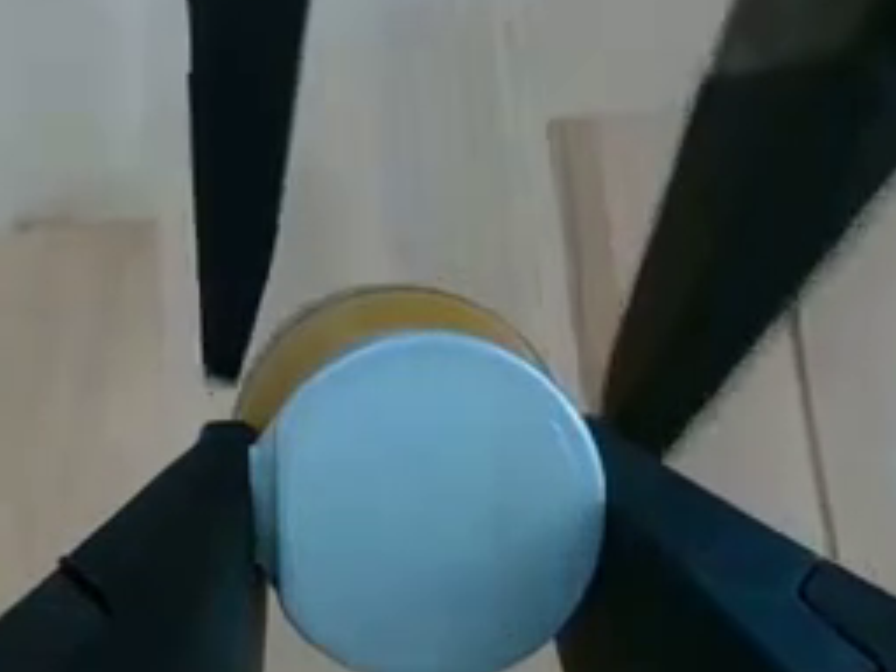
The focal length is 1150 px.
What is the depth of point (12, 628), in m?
0.07
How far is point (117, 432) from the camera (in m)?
0.24
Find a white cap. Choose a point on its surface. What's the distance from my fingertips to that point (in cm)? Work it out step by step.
Where the fingertips would meet: pixel (428, 480), depth ≈ 10.9 cm
White cap: pixel (432, 474), depth ≈ 8.5 cm
Forward = object depth - fingertip depth = 8.5 - 10.9 = -2.4 cm
Right of the fingertips ≈ -0.2 cm
Down from the fingertips ≈ -0.4 cm
Total distance = √(forward² + right² + down²) = √((-2.4)² + (-0.2)² + (-0.4)²) = 2.4 cm
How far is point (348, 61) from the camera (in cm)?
25.9
